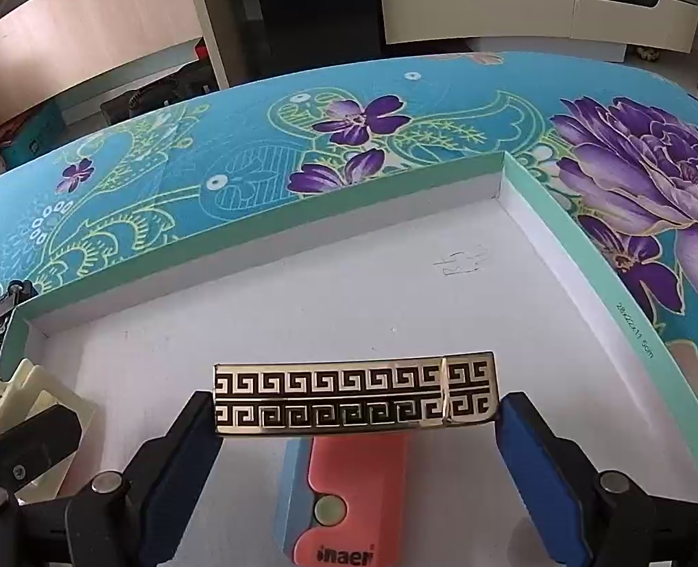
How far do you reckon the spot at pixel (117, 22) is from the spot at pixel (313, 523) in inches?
59.4

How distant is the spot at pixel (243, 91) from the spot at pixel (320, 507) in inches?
13.1

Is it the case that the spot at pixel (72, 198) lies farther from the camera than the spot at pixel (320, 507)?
yes

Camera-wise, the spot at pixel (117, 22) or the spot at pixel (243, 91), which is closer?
spot at pixel (243, 91)

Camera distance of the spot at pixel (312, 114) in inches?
11.6

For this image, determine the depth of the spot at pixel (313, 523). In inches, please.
4.6

